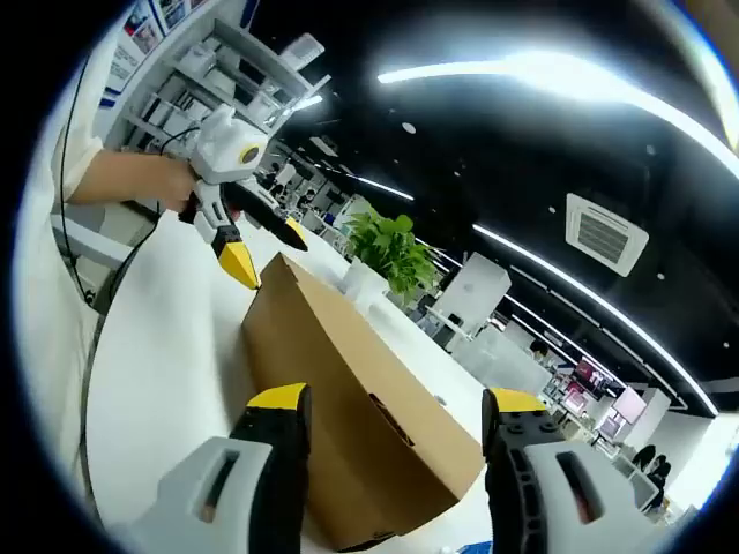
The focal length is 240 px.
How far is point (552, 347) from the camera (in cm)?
450.5
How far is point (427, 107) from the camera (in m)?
2.279
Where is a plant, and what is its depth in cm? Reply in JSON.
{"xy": [383, 241], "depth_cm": 74.0}
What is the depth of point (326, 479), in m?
0.117
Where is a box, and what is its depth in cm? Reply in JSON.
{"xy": [394, 462], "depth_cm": 10.2}
